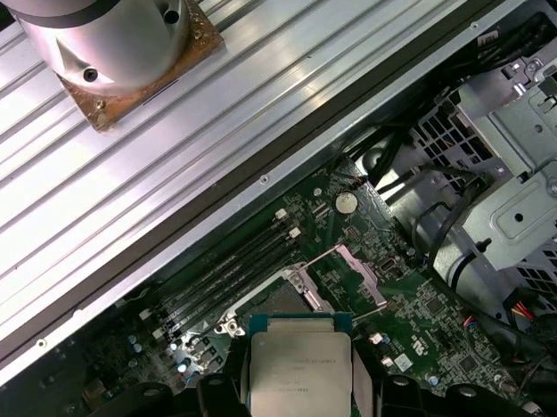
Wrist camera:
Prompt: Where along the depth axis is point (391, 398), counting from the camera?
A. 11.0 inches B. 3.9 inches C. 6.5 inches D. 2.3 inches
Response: B.

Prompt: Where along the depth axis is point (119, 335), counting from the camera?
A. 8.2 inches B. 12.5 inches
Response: B.

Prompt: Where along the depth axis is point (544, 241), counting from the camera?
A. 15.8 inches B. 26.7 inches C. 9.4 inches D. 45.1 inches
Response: C.

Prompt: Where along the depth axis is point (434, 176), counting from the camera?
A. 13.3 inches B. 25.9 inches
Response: A.

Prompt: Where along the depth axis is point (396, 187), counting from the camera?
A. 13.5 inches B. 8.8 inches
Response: A.

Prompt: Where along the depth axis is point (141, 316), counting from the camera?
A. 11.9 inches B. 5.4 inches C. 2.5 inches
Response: A.

